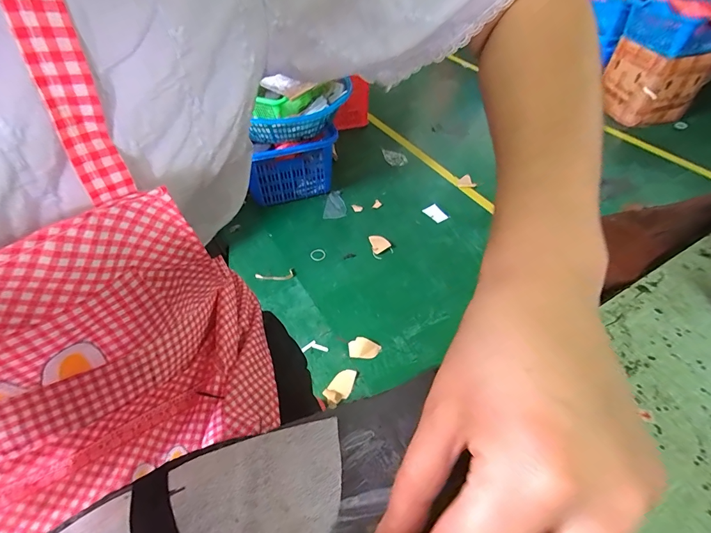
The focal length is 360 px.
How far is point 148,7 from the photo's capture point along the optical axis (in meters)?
0.142

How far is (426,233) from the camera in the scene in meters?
1.489

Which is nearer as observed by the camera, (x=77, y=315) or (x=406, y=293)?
(x=77, y=315)

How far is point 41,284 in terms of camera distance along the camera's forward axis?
6.15 inches

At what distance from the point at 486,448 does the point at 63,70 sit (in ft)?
0.629

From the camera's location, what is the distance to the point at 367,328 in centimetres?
114.2

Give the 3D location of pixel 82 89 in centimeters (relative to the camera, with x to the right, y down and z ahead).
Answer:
(-10.3, -6.7, 13.6)

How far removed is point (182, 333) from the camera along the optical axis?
0.948 feet

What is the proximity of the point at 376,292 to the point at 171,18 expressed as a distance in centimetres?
115.0

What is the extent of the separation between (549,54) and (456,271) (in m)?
1.166

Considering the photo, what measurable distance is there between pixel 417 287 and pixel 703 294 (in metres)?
1.020

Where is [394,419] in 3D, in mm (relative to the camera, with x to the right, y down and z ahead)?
(19, 75, 177)

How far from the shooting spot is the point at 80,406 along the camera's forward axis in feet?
0.777

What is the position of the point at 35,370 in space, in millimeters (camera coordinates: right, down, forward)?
(-160, 52, 181)

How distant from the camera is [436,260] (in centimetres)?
137.6

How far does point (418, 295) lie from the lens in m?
1.258

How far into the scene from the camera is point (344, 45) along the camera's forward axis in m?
0.210

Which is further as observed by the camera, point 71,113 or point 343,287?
point 343,287

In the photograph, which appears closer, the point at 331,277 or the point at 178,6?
the point at 178,6

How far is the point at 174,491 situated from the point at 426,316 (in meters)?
1.090

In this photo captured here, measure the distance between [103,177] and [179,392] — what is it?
19.5 cm

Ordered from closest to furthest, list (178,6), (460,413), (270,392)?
(460,413) < (178,6) < (270,392)

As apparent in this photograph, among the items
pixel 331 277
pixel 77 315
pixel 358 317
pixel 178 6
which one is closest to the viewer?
pixel 178 6
